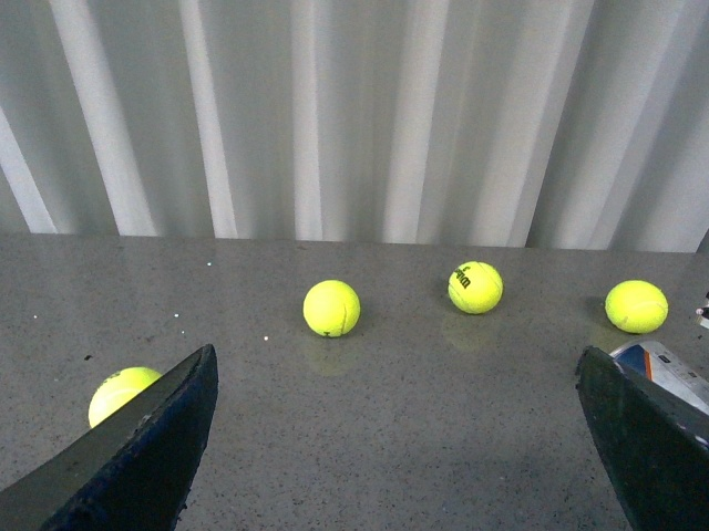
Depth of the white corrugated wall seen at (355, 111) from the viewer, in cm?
Roughly 64.1 cm.

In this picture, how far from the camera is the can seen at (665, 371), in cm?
Approximately 40.7 cm.

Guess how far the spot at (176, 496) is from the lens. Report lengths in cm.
Roughly 8.3 cm from the viewpoint.

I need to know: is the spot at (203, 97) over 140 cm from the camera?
No

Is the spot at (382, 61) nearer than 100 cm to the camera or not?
Yes

